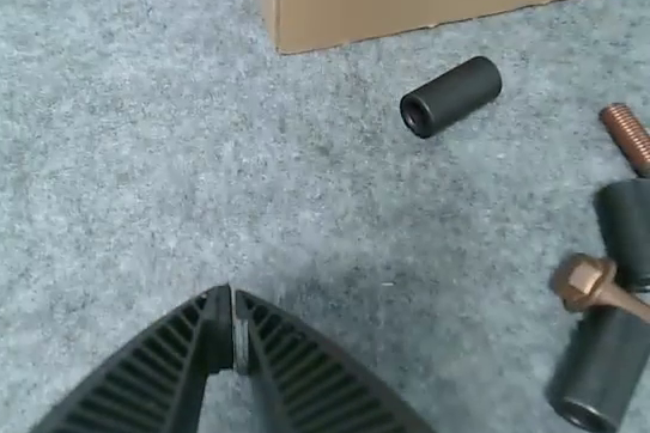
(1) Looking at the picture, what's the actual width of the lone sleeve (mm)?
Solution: 18 mm
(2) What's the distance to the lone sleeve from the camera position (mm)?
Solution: 196 mm
